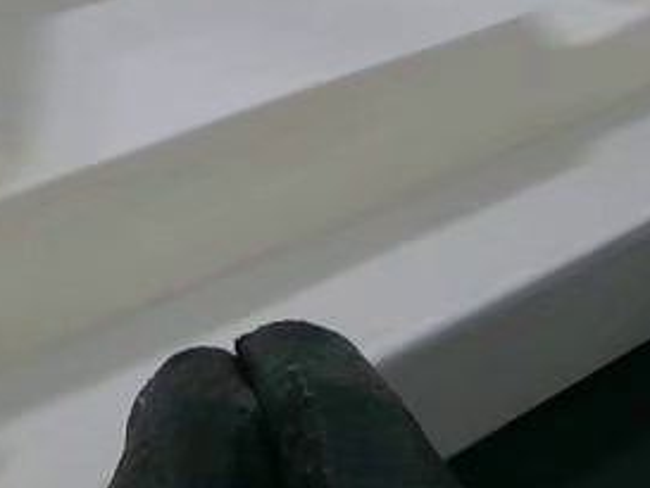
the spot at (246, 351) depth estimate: 9 centimetres
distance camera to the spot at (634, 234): 14 centimetres
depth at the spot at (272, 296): 14 centimetres
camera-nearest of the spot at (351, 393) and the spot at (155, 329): the spot at (351, 393)
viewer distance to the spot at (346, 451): 7 centimetres
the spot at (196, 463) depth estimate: 7 centimetres
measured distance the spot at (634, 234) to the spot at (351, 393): 7 centimetres
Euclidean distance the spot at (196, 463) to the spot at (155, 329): 6 centimetres
